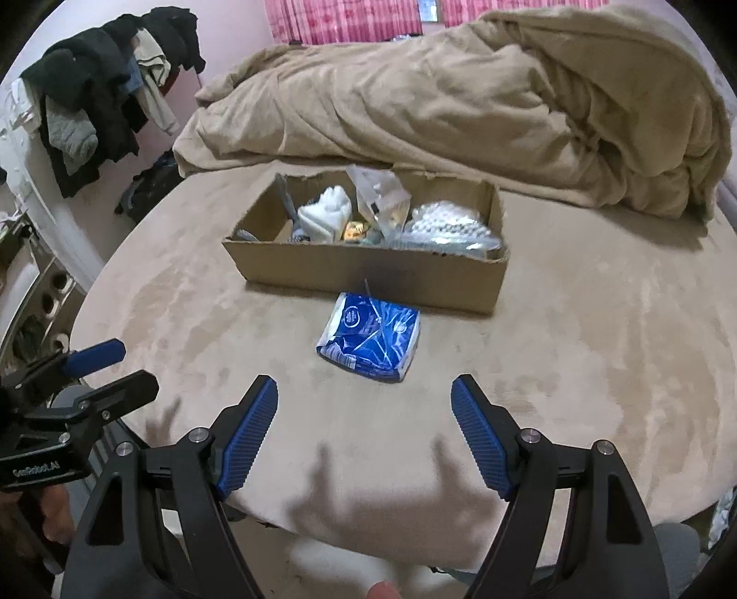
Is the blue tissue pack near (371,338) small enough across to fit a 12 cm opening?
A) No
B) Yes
B)
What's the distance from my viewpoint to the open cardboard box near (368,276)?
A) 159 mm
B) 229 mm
B)
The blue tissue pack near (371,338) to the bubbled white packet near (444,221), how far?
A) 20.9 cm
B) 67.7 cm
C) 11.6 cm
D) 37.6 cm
C)
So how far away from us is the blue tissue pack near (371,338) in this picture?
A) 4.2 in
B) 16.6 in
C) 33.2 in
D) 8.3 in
D)
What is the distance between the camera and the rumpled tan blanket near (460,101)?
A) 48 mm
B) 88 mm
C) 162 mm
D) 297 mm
D)
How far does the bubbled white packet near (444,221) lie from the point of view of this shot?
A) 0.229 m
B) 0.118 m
A)
